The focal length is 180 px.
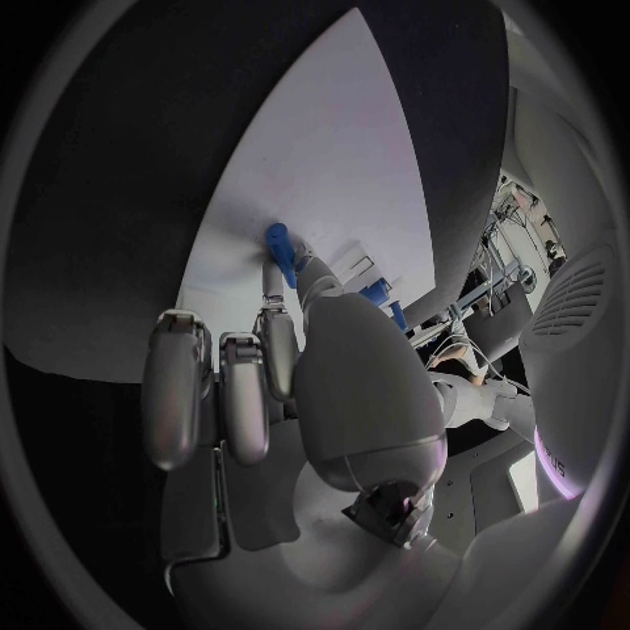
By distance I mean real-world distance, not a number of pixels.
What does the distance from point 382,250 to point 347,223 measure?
5.8 cm

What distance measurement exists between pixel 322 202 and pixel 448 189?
0.126 metres

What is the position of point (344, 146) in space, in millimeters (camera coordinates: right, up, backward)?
(18, 71, -77)

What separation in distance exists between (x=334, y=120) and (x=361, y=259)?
91 millimetres

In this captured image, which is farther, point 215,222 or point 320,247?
point 320,247

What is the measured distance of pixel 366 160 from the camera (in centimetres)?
8.6

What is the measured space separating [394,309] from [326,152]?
0.779 feet

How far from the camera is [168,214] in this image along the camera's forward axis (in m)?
0.076

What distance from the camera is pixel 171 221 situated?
80 mm

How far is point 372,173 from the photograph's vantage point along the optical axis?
3.70 inches

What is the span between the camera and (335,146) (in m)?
0.076

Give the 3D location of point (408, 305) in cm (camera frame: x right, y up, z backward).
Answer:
(20.8, 1.5, -34.0)

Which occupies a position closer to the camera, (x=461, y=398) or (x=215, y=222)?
(x=215, y=222)

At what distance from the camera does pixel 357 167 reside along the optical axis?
8.9 centimetres

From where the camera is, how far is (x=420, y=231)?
0.508ft

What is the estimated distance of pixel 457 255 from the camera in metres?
0.236

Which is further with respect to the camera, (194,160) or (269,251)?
(269,251)

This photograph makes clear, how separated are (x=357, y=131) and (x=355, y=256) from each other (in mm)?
83

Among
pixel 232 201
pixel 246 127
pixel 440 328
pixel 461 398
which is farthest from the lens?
pixel 440 328

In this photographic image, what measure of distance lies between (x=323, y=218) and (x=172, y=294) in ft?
0.429

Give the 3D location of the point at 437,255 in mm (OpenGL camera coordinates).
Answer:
(183, 68, -211)

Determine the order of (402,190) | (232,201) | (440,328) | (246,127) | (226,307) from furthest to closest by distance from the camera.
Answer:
(440,328)
(226,307)
(402,190)
(232,201)
(246,127)

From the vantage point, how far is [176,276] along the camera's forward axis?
111 millimetres
